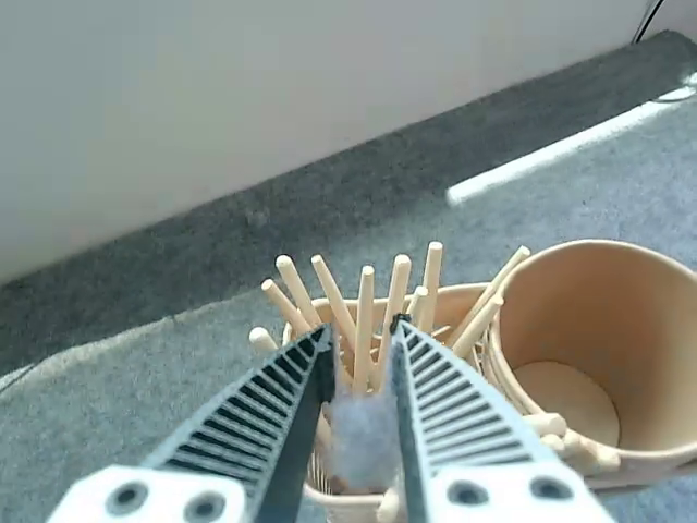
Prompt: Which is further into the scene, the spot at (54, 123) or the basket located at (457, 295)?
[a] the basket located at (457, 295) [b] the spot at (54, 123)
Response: b

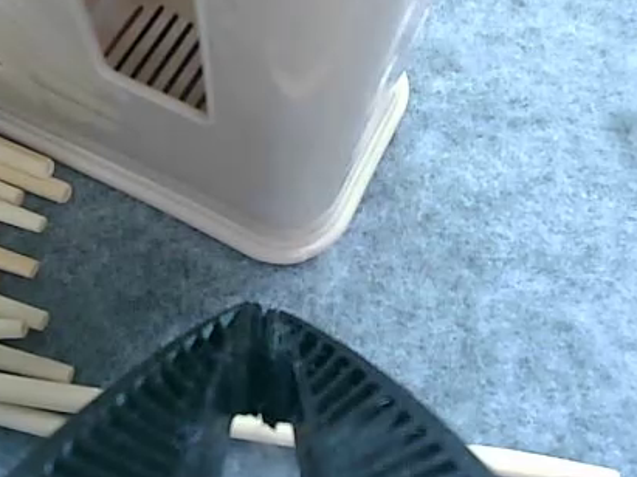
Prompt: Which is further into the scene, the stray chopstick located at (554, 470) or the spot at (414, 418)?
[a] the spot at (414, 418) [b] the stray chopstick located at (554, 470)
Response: b

